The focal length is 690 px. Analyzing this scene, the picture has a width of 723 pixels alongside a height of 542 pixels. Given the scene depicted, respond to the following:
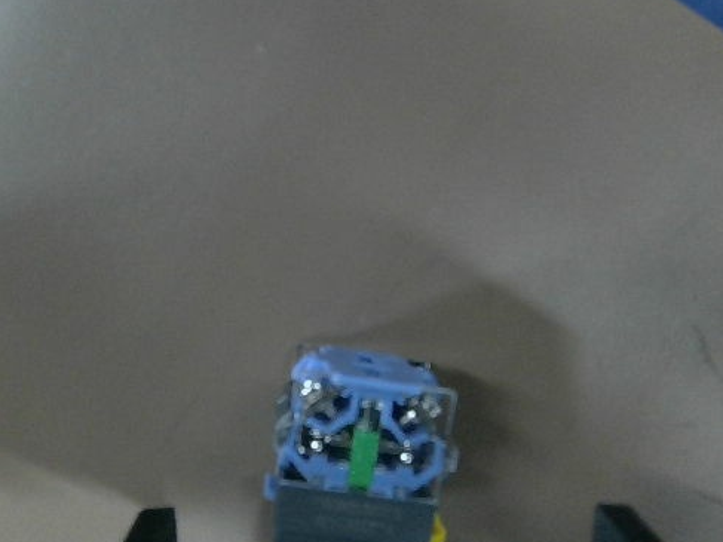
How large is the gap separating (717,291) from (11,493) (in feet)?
0.574

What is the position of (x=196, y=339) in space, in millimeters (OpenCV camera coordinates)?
(-38, 16, 158)

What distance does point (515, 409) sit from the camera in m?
0.167

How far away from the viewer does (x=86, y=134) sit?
14.9cm

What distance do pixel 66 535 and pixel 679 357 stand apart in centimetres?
15.4

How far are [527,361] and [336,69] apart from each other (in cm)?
8.1

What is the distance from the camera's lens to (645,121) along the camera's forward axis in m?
0.160

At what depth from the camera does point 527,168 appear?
159 mm

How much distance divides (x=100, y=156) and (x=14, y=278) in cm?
3.4

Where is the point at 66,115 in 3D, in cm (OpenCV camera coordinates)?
(-6.5, -3.4, 14.8)

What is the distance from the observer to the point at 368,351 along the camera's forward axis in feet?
0.531

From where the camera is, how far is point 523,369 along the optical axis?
0.166 meters

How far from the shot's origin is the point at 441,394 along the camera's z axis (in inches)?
5.41

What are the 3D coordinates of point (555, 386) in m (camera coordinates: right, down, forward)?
(0.047, 0.028, 0.167)

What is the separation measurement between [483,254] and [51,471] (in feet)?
0.373

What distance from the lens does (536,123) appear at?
0.158 m

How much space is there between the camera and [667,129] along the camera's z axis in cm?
16.0
